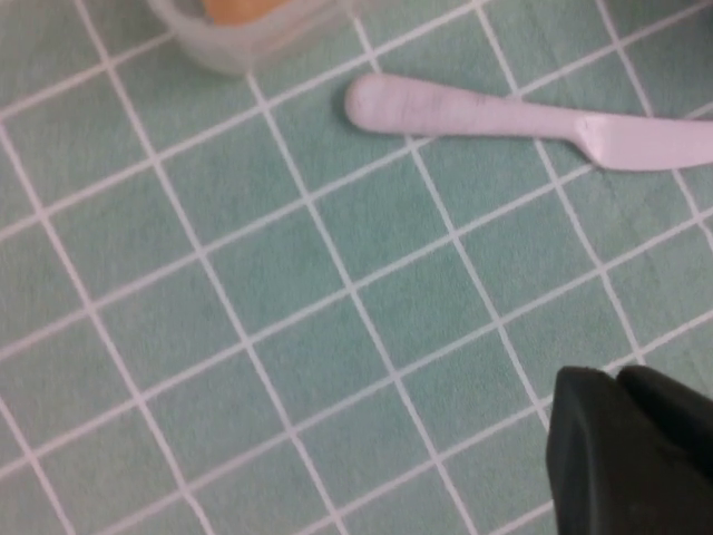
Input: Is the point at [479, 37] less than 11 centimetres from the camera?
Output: no
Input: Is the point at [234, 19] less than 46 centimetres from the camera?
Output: yes
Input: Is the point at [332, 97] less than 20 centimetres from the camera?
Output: no
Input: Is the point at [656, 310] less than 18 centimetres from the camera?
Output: no
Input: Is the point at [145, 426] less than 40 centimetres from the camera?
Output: yes
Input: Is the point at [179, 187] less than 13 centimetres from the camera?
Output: no
